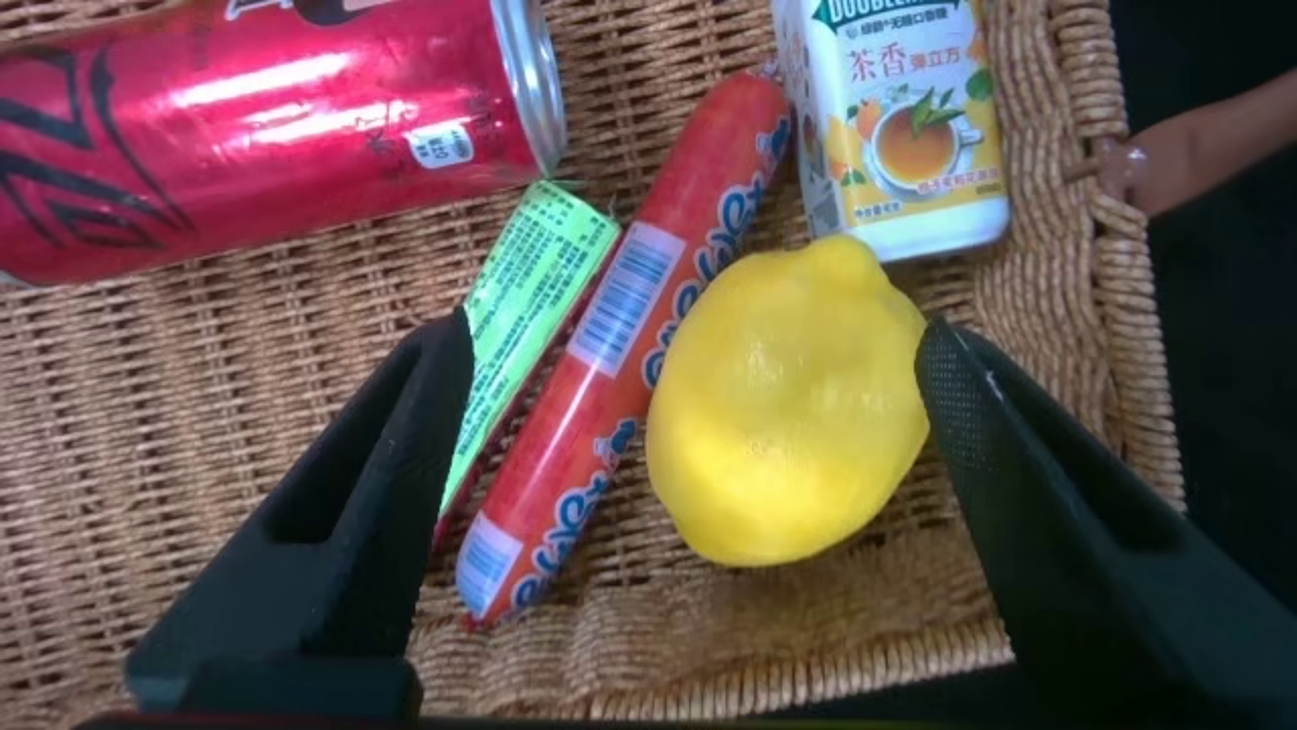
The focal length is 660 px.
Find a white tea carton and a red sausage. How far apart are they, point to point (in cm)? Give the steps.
White tea carton: pixel (890, 122), depth ~ 16.2 cm
Red sausage: pixel (619, 345), depth ~ 17.8 cm
Gap across the image ~ 8.7 cm
Depth gap = 17.8 - 16.2 = 1.6 cm
Straight-line distance = sqrt(gap across the image**2 + depth gap**2) = sqrt(8.7**2 + 1.6**2) = 8.8 cm
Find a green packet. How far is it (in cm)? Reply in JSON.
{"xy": [523, 284], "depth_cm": 18.5}
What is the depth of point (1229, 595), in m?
0.071
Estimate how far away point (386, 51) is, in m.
0.146
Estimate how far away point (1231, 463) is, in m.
0.206
